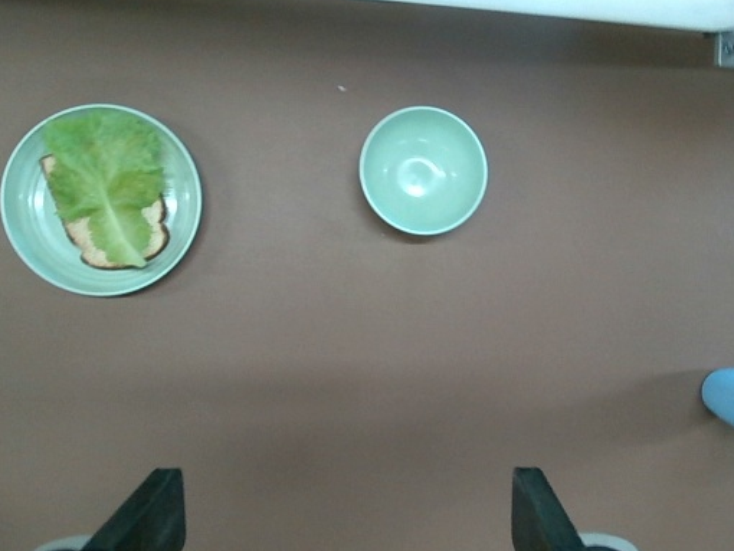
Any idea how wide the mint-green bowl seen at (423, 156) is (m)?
About 0.135 metres, judging by the image.
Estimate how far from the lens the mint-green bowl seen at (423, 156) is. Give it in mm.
It's 620 millimetres away.
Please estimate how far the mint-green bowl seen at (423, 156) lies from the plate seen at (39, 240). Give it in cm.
Roughly 41.7 centimetres in a straight line.
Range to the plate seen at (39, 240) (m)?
The depth is 0.578 metres.
